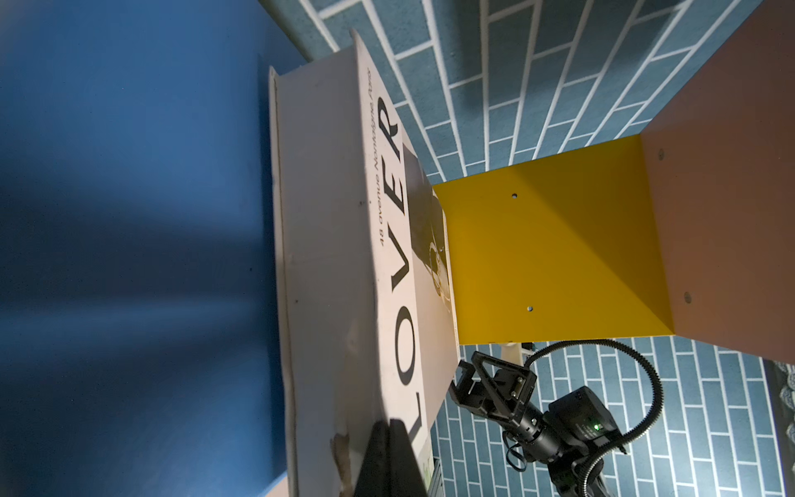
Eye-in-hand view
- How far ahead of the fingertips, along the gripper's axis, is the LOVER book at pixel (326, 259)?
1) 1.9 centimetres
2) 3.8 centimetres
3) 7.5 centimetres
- 2)
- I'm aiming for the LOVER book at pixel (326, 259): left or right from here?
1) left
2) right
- 1)
